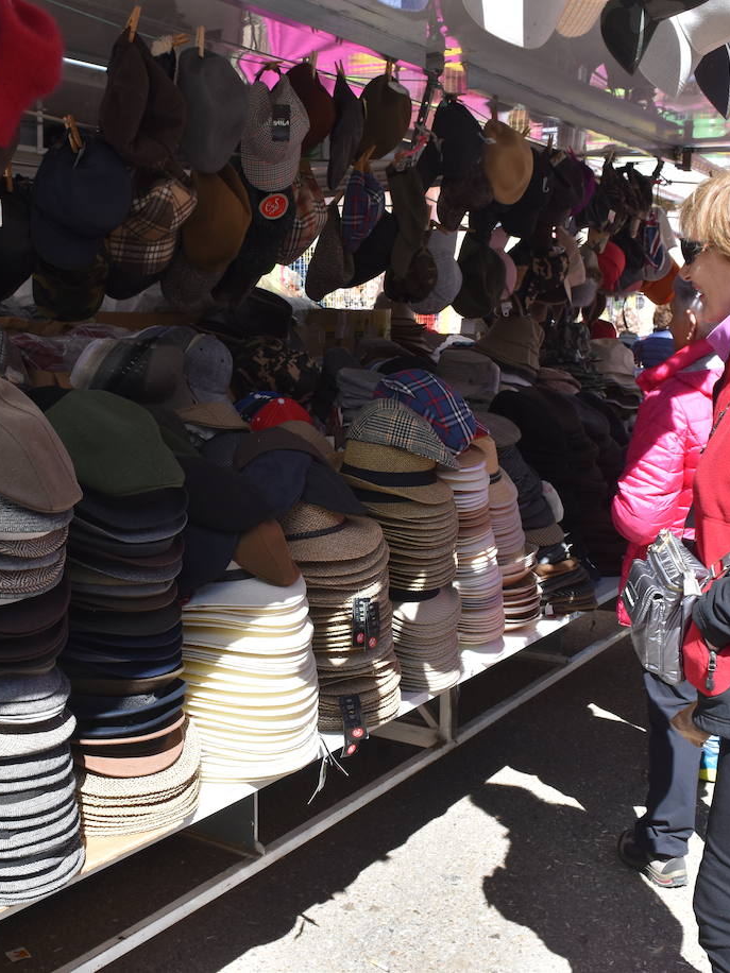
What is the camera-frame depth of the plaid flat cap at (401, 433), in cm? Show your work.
Edge pixels: (348, 426), (455, 457)
Physical size parallel to the image plane: about 33.5 cm
Size in pixels = sqrt((455 - 348)^2 + (457 - 426)^2) = 111 px
Focal length: about 1080 px
Depth = focal length * physical size / size in pixels = 1080 * 33.5 / 111 = 325.9 cm
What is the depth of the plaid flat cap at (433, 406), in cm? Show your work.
Edge pixels: (387, 375), (475, 439)
Physical size parallel to the image plane: about 35.9 cm
Size in pixels = sqrt((475 - 387)^2 + (439 - 375)^2) = 109 px
Depth = focal length * physical size / size in pixels = 1080 * 35.9 / 109 = 355.7 cm
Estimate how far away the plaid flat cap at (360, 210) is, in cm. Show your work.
Edge pixels: (356, 169), (355, 249)
Physical size parallel to the image plane: about 31.3 cm
Size in pixels = sqrt((356 - 355)^2 + (249 - 169)^2) = 80 px
Depth = focal length * physical size / size in pixels = 1080 * 31.3 / 80 = 422.6 cm
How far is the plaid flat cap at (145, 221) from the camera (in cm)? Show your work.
Edge pixels: (183, 183), (123, 270)
Physical size parallel to the image plane: about 32.2 cm
Size in pixels = sqrt((183 - 123)^2 + (270 - 183)^2) = 106 px
Depth = focal length * physical size / size in pixels = 1080 * 32.2 / 106 = 328.1 cm
